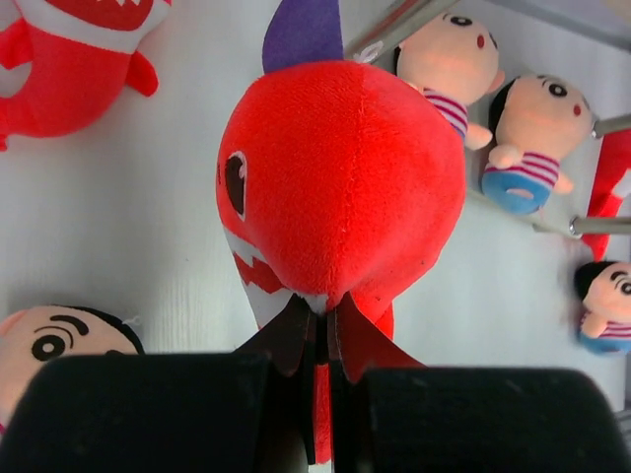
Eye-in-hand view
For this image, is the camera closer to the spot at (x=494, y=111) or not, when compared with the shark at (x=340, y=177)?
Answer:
nope
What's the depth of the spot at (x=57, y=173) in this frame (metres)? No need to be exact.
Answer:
0.37
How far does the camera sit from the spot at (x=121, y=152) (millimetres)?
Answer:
394
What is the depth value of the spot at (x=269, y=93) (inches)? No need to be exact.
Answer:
5
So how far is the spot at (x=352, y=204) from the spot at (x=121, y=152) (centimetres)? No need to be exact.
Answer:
36
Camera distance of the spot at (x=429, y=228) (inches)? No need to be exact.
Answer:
5
